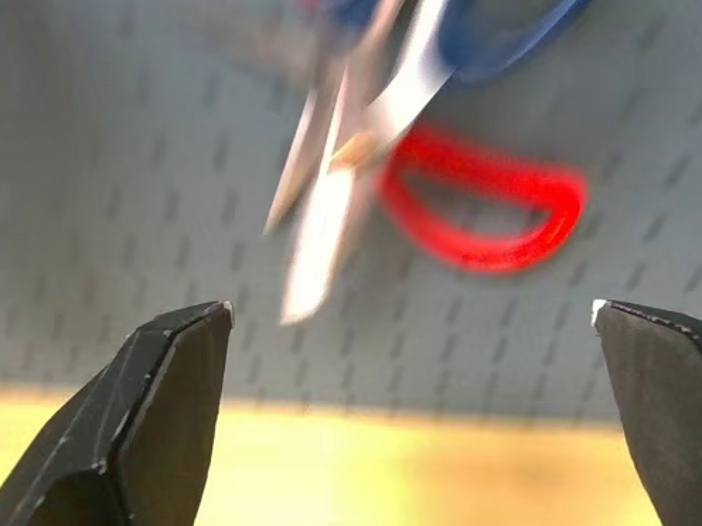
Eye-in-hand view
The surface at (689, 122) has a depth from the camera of 19 centimeters.
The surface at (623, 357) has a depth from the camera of 10 centimeters.
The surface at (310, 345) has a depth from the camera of 27 centimeters.
